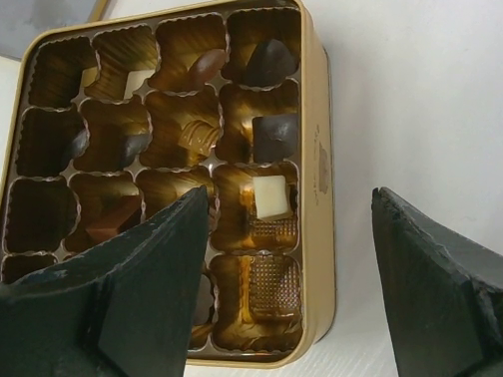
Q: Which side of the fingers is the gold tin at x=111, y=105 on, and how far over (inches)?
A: Left 4.0 in.
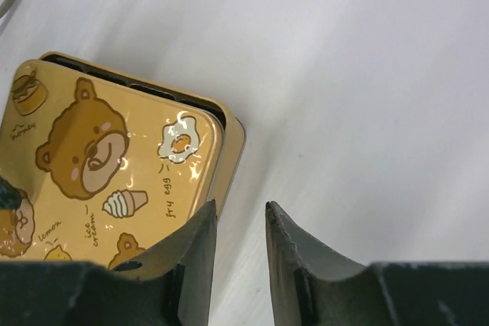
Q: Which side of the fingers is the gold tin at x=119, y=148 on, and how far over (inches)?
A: Left 3.5 in.
